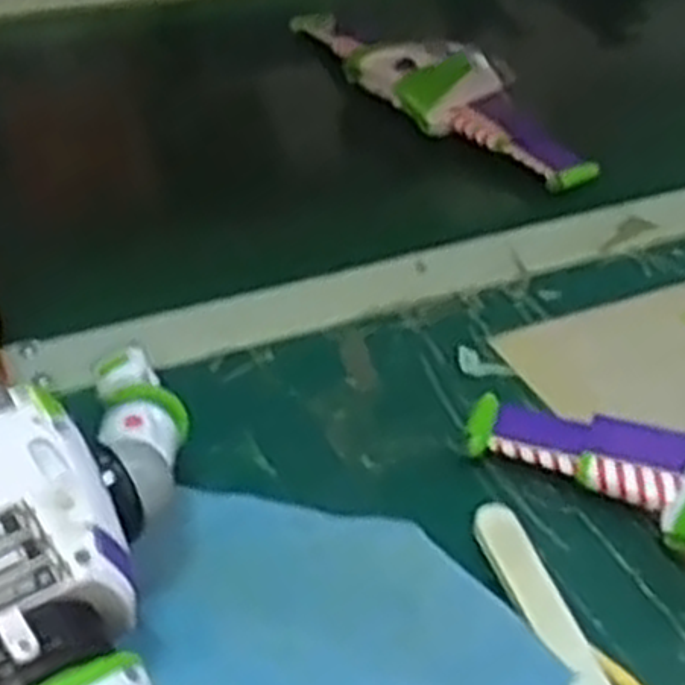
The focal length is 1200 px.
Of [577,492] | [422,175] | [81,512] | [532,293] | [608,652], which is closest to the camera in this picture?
[81,512]

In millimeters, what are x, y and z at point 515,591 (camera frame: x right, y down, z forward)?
(72, 104, 496)

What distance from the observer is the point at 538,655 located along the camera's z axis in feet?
1.538

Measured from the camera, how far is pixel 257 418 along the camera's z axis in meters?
0.585

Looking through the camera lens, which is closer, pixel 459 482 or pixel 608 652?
pixel 608 652

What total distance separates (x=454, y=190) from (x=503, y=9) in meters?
0.463

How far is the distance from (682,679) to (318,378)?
0.233 meters

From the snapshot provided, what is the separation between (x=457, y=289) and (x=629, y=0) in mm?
614

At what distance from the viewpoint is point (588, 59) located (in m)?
1.240

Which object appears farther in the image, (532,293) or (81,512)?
(532,293)

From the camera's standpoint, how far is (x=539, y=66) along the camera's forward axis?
1.278 meters

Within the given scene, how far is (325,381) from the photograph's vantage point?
61.4 centimetres

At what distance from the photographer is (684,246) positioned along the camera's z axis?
723mm

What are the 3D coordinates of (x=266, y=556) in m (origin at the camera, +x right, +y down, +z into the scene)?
(-0.033, 0.093, 0.518)

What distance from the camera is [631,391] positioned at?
0.623m

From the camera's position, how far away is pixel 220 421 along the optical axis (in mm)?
581

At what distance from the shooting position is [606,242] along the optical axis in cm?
73.3

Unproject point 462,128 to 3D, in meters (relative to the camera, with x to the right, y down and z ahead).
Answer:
(0.080, -0.143, 0.809)

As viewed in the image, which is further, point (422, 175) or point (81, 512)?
point (422, 175)

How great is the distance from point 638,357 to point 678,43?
2.130 feet

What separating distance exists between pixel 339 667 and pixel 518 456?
0.460 ft

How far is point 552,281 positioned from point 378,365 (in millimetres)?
129

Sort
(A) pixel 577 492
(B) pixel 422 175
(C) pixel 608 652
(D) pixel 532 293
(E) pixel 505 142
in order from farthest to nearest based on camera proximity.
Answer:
(B) pixel 422 175 > (E) pixel 505 142 > (D) pixel 532 293 > (A) pixel 577 492 > (C) pixel 608 652
